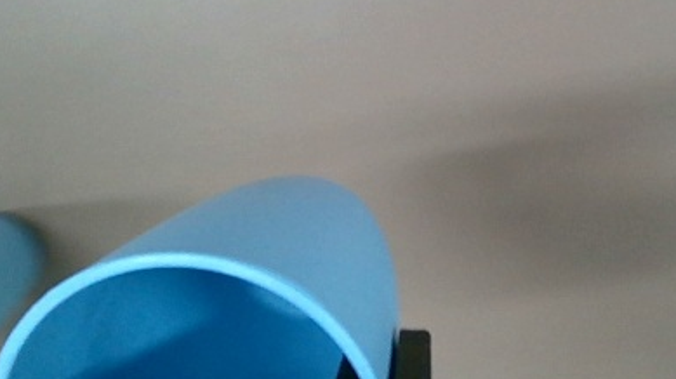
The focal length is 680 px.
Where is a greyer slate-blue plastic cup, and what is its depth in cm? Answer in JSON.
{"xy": [228, 315], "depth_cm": 20.3}
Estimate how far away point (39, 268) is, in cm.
40.4
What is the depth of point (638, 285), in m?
0.410
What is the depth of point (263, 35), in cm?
37.7
